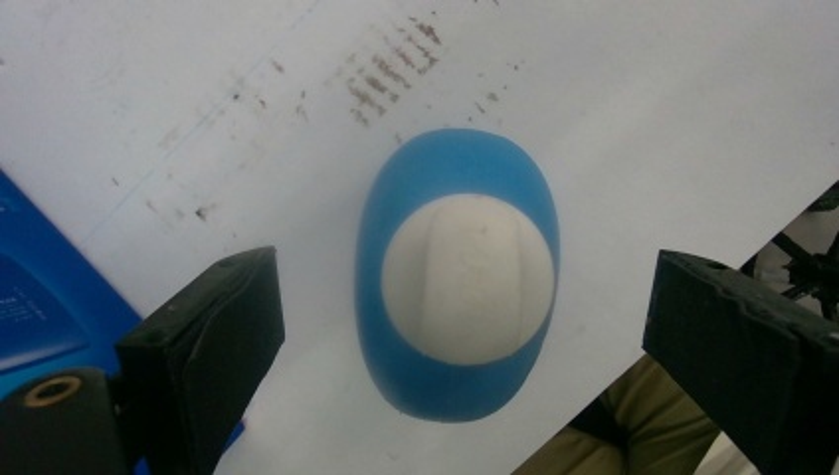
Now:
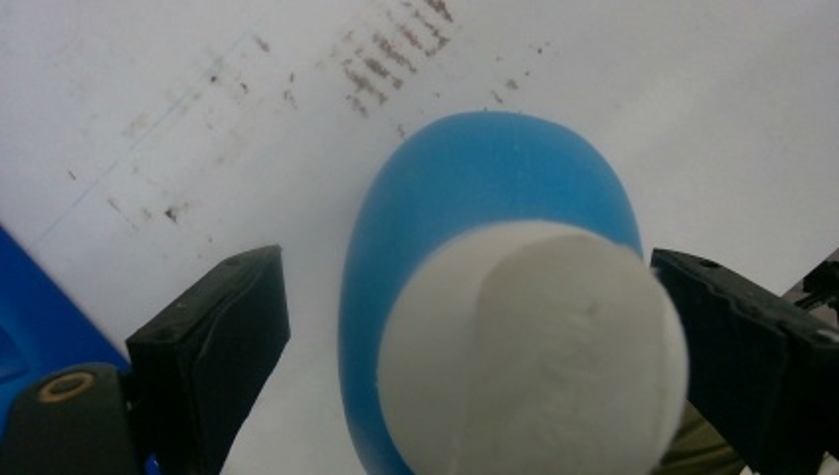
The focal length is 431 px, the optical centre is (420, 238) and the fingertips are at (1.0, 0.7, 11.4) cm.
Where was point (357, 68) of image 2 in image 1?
[359, 85]
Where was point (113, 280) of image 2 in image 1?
[151, 271]
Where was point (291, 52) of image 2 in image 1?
[303, 73]
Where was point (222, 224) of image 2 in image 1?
[245, 222]
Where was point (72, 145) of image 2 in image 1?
[115, 156]
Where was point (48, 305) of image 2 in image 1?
[98, 293]
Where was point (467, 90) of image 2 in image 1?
[454, 102]
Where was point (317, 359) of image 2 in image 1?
[336, 324]
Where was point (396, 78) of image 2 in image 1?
[393, 93]
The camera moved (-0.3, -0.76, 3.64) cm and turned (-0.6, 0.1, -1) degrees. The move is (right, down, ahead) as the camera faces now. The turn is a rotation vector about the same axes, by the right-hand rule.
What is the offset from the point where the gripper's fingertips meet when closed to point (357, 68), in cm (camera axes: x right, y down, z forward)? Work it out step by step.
Same point in image 1: (359, 85)
Lens distortion: small
Corrected for the turn = (359, 85) rotated by (0.6, -0.1, 1) degrees = (361, 79)
Disparity in y = 79 − 68 = 11 px
Pixels from centre = 79 − 238 = -159 px
Depth = (focal length × move down − pixels from centre × move ahead) / disparity = (431 × (-0.76) − (-159) × 3.64) / 11 = (-327.56 − (-578.76)) / 11 = 251.2 / 11 = 22.8 cm
Right of the camera = (x − centre x) × depth / focal length = (357 − 420) × 22.8 / 431 = -3.3 cm
Down from the camera = (y − centre y) × depth / focal length = (68 − 238) × 22.8 / 431 = -9.0 cm
From the fingertips = (right, down, depth) − fingertips = (-3.3, -9.0, 22.8) − (1.0, 0.7, 11.4) = (-4.3, -9.7, 11.4) cm
Between the fingers? no
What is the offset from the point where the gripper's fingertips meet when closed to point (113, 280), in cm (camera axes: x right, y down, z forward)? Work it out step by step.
Same point in image 1: (151, 271)
Lens distortion: small
Corrected for the turn = (151, 271) rotated by (0.6, -0.1, 1) degrees = (150, 262)
Disparity in x = 150 − 113 = 37 px
Pixels from centre = 150 − 420 = -270 px
Depth = (focal length × move right − pixels from centre × move ahead) / disparity = (431 × (-0.3) − (-270) × 3.64) / 37 = (-129.3 − (-982.8)) / 37 = 853.5 / 37 = 23.1 cm
Right of the camera ≈ -16.6 cm
Down from the camera ≈ 2.3 cm
From the fingertips = (right, down, depth) − fingertips = (-16.6, 2.3, 23.1) − (1.0, 0.7, 11.4) = (-17.6, 1.6, 11.7) cm
Between the fingers? no
